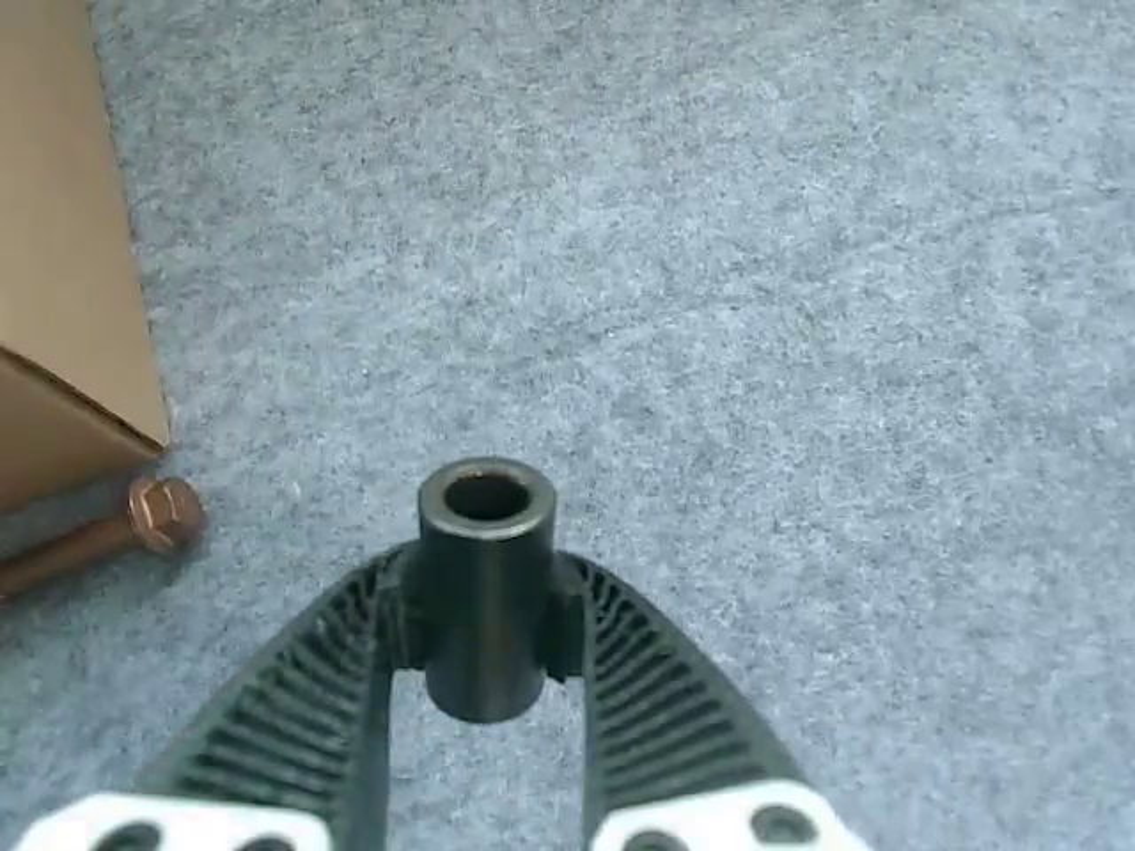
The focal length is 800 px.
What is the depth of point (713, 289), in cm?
21.3
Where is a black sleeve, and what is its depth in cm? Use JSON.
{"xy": [483, 605], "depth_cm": 10.9}
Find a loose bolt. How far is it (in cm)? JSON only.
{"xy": [156, 515], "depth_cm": 18.9}
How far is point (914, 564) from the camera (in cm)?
18.1
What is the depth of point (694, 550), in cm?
18.7
